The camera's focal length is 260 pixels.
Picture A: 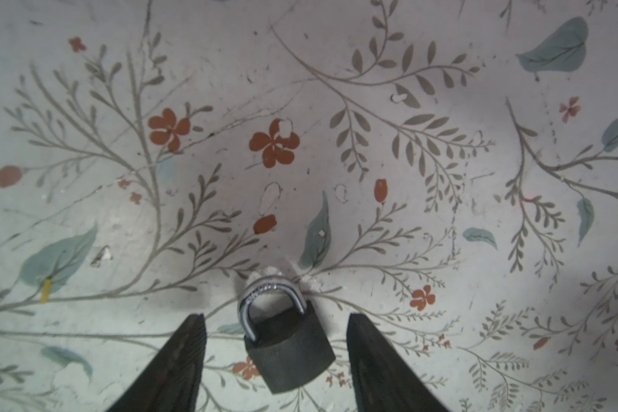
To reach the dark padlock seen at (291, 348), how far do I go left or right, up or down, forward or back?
0.3 inches to the right, 0.6 inches down, 0.1 inches forward.

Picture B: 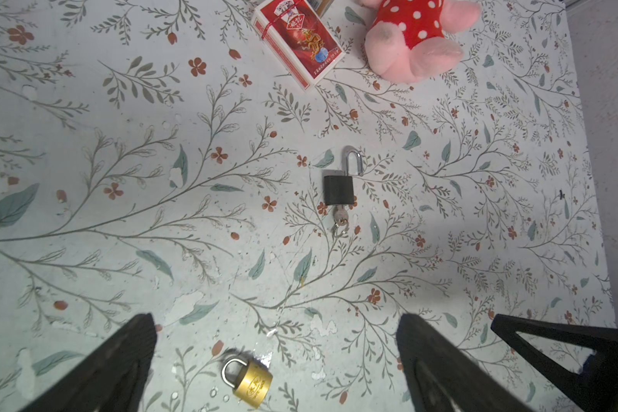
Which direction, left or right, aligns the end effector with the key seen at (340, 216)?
Right.

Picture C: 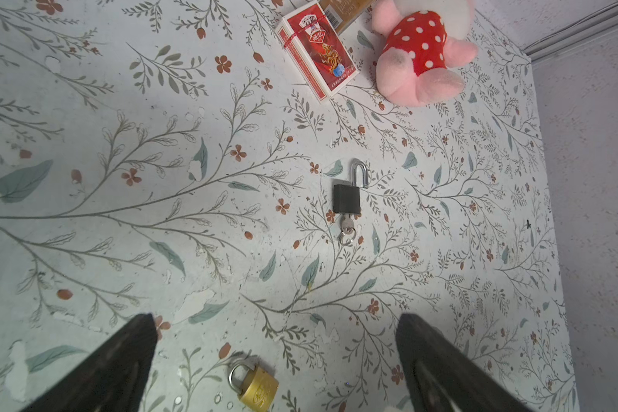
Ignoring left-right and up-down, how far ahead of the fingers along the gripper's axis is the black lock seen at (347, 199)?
6.7 inches.

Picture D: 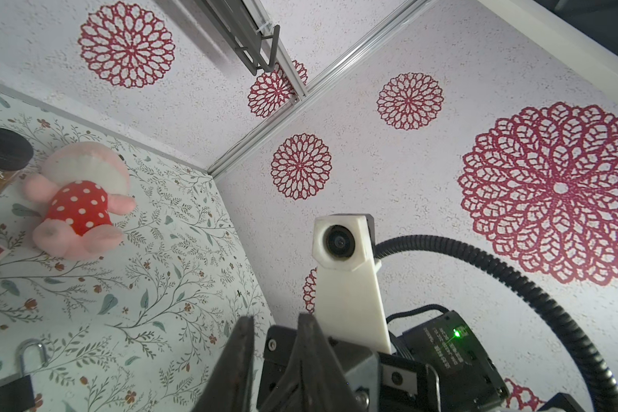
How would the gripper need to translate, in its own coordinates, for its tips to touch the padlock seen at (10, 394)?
9.7 inches to the left, 7.4 inches down, 2.9 inches forward.

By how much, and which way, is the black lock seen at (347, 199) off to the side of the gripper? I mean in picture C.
3.0 inches to the right.

